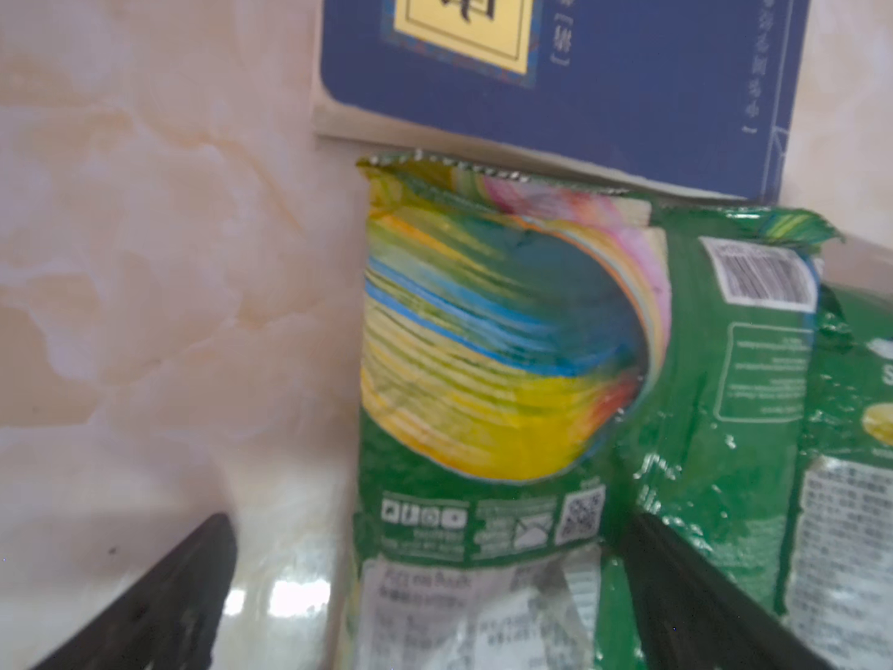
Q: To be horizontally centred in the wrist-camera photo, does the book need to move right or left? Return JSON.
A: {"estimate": "left"}
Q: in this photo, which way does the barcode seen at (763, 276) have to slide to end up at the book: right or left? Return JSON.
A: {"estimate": "left"}
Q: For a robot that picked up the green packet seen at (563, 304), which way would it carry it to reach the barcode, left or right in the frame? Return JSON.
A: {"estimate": "right"}
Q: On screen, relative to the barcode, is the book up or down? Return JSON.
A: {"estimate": "up"}
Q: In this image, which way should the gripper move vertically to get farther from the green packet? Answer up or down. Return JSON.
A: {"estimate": "down"}
